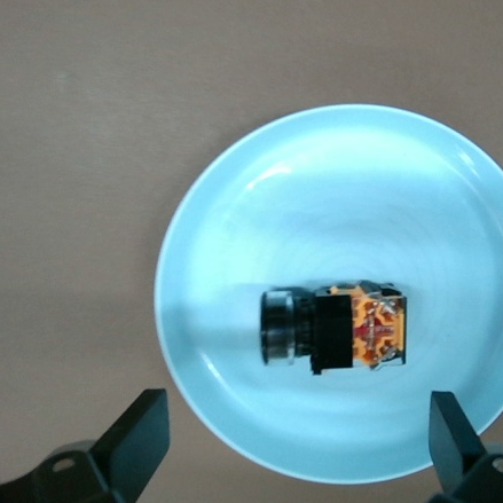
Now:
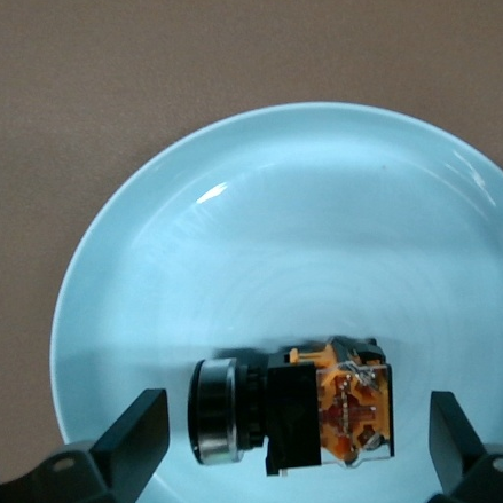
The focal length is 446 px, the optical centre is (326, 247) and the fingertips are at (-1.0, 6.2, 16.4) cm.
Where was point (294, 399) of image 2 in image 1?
[334, 320]
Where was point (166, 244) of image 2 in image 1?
[239, 205]
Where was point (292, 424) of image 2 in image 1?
[333, 338]
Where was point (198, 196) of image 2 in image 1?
[265, 170]
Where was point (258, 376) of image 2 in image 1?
[308, 304]
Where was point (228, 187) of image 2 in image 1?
[289, 164]
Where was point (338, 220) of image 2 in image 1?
[369, 193]
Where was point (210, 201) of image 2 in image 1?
[274, 175]
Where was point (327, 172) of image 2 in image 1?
[362, 157]
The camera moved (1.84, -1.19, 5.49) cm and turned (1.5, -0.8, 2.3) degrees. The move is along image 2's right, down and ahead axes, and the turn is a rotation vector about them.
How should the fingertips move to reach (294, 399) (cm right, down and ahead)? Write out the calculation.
In image 1: (334, 320)
Lens distortion: small
Corrected for the turn = (334, 320) rotated by (-1.5, 0.8, -2.3) degrees = (343, 332)
Shift in y = 332 − 399 = -67 px
Pixels from centre = 332 − 247 = 85 px
Depth = (focal length × move down − pixels from centre × move ahead) ÷ shift = (446 × (-1.19) − 85 × 5.49) ÷ (-67) = (-530.74 − 466.65) ÷ (-67) = -997.39 ÷ (-67) = 14.9 cm
Right of the camera = (x − centre x) × depth ÷ focal length = (294 − 326) × 14.9 ÷ 446 = -1.1 cm
Down from the camera = (y − centre y) × depth ÷ focal length = (399 − 247) × 14.9 ÷ 446 = 5.1 cm
Offset = (right, down, depth) − fingertips = (-1.1, 5.1, 14.9) − (-1.0, 6.2, 16.4) = (-0.1, -1.1, -1.5) cm
Between the fingers? maybe
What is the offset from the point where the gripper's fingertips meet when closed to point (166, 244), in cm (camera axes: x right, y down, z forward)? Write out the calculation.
In image 1: (239, 205)
Lens distortion: small
Corrected for the turn = (239, 205) rotated by (-1.5, 0.8, -2.3) degrees = (244, 220)
Shift in x = 244 − 166 = 78 px
Pixels from centre = 244 − 326 = -82 px
Depth = (focal length × move right − pixels from centre × move ahead) ÷ shift = (446 × 1.84 − (-82) × 5.49) ÷ 78 = (820.64 − (-450.18)) ÷ 78 = 1270.82 ÷ 78 = 16.3 cm
Right of the camera = (x − centre x) × depth ÷ focal length = (166 − 326) × 16.3 ÷ 446 = -5.8 cm
Down from the camera = (y − centre y) × depth ÷ focal length = (244 − 247) × 16.3 ÷ 446 = -0.1 cm
Offset = (right, down, depth) − fingertips = (-5.8, -0.1, 16.3) − (-1.0, 6.2, 16.4) = (-4.8, -6.3, -0.1) cm
Between the fingers? no
